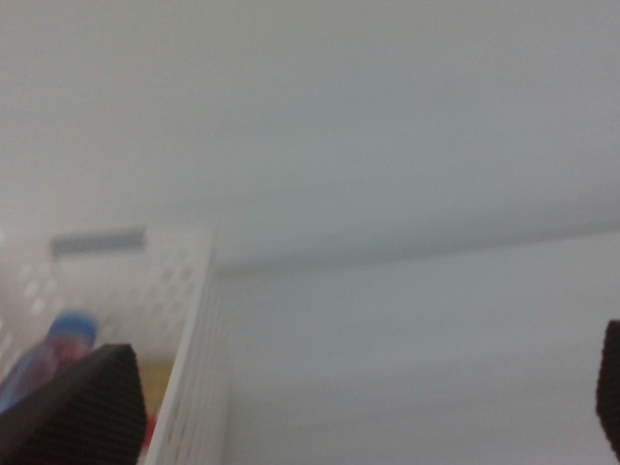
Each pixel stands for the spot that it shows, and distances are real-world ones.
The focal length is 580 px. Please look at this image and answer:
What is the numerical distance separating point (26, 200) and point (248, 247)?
0.753ft

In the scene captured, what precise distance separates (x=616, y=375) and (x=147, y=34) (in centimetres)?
51.8

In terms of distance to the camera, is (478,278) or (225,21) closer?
(225,21)

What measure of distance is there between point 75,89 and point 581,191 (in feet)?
1.822

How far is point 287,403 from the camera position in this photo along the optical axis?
48.0cm

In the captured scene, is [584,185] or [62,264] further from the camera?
[584,185]

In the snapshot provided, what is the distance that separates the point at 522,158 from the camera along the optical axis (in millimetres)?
646

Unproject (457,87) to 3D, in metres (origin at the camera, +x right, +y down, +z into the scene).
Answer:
(0.153, -0.150, 0.596)

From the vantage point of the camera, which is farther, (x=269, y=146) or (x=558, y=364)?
(x=269, y=146)

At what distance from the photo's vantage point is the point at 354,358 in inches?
20.21

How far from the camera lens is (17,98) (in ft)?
1.863

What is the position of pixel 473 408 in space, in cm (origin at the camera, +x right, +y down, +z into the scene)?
(12.7, 13.7, 44.7)

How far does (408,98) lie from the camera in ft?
1.955

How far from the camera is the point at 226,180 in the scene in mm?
623

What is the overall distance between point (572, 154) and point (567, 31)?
139mm

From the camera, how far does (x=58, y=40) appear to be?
0.541m

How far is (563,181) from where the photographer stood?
664 mm

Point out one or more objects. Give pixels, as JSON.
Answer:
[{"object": "clear blue-capped water bottle", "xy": [52, 348]}]
